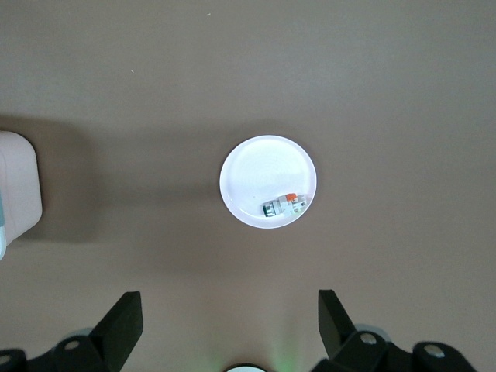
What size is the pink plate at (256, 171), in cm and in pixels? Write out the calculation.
Physical size ≈ 18.7 cm
Opposite edges: (219, 182), (316, 182)
Size in the image = 316 - 219 = 97 px
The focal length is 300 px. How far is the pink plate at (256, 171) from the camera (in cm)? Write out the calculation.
Depth = focal length · physical size / size in the image = 300 · 18.7 / 97 = 57.8 cm
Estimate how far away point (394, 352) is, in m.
0.102
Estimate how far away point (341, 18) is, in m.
0.509
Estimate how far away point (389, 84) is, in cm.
53.7
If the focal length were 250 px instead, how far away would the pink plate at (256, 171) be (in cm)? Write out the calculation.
Depth = focal length · physical size / size in the image = 250 · 18.7 / 97 = 48.2 cm
